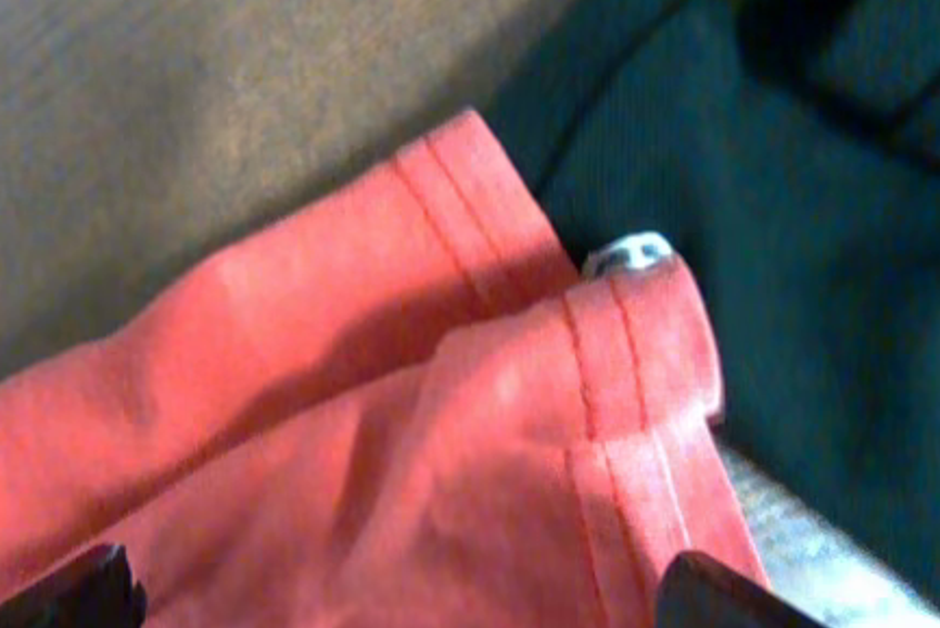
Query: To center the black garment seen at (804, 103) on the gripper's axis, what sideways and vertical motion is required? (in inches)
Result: right by 2.5 inches / up by 2.3 inches
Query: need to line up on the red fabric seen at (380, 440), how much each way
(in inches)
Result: left by 0.1 inches / up by 0.5 inches
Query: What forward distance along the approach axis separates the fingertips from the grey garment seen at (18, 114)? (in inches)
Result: 3.3 inches
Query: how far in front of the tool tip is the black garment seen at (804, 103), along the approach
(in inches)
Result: 1.7 inches
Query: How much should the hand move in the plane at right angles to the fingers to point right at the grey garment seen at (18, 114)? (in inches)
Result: left by 3.2 inches / up by 2.0 inches
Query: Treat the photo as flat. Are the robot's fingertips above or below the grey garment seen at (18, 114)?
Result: below
